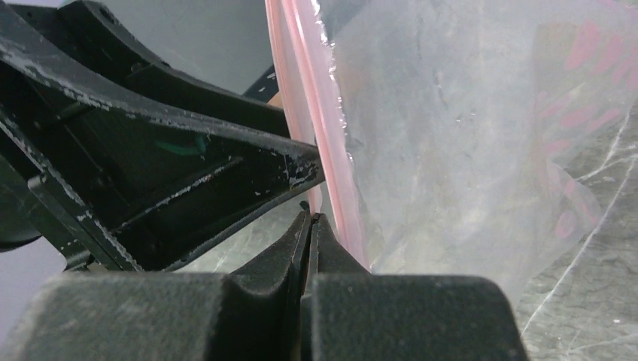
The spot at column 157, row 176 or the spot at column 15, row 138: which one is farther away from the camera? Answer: The spot at column 157, row 176, I'd say.
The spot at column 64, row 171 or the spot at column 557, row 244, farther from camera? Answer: The farther one is the spot at column 557, row 244.
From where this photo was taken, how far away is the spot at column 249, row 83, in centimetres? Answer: It's roughly 32.0cm from the lens.
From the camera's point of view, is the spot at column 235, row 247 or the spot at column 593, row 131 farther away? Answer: The spot at column 235, row 247 is further away.
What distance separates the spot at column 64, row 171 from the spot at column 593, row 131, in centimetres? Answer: 45.4cm or so.
